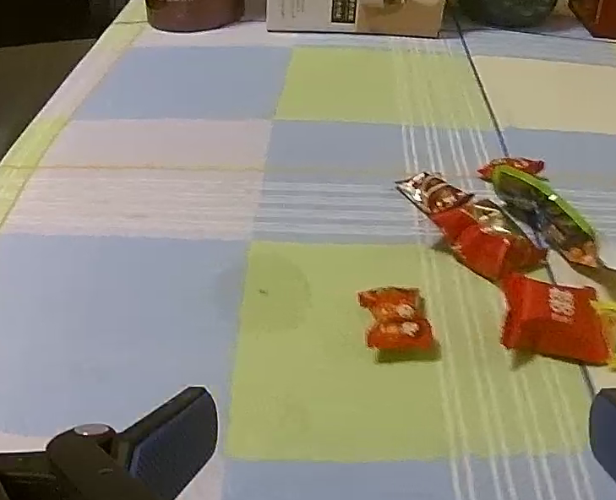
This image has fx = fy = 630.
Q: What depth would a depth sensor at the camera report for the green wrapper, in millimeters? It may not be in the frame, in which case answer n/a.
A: Roughly 358 mm.
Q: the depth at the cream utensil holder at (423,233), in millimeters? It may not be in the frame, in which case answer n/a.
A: n/a
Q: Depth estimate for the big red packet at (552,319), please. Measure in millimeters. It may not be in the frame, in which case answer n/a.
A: Somewhere near 290 mm.
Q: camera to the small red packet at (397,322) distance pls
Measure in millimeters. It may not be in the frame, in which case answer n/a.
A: Roughly 302 mm.
